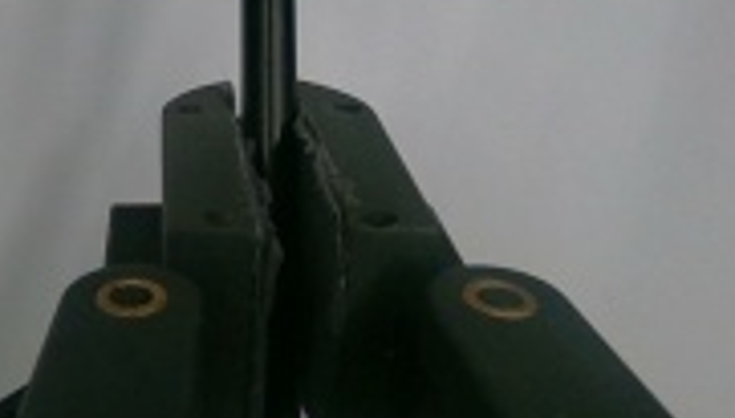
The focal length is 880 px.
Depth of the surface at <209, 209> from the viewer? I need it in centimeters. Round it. Around 8 centimeters.
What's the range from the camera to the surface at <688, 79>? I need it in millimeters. Around 192 millimeters.
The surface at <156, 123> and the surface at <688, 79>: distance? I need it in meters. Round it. Around 0.11 meters.
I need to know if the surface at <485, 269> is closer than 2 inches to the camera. No.
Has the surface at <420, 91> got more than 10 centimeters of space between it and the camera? Yes.
